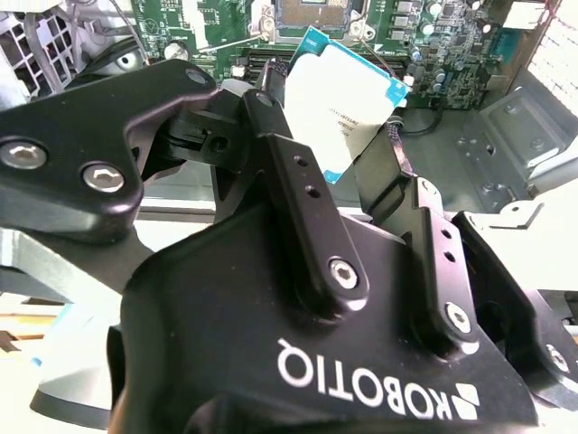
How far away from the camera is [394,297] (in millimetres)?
73

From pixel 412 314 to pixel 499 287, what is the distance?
41 mm

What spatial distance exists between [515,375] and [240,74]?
0.938ft

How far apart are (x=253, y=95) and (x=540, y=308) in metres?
0.096

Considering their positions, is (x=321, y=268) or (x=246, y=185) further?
(x=246, y=185)

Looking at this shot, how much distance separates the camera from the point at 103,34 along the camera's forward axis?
1.026ft

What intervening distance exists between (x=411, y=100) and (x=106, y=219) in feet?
1.052

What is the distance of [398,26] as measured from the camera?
284 millimetres

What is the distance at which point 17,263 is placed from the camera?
0.068 m

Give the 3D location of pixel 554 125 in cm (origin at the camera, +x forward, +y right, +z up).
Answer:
(23.1, 17.3, 5.9)

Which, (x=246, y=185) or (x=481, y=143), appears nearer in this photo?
(x=246, y=185)

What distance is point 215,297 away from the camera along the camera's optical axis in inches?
2.22

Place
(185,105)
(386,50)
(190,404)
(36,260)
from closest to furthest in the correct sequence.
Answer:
(190,404)
(36,260)
(185,105)
(386,50)

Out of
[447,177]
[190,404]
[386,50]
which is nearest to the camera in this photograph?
[190,404]

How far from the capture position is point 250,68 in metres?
0.309

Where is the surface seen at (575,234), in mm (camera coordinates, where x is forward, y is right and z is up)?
(239, 194, -12)

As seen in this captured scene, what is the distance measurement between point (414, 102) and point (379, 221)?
9.87 inches

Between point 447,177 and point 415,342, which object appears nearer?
point 415,342

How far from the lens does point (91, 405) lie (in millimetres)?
284

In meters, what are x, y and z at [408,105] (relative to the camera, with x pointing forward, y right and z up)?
(0.331, 0.111, 0.102)

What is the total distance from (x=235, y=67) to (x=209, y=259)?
27.3 centimetres

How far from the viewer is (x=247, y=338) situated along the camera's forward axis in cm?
5.4

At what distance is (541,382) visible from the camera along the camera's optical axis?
0.079 m
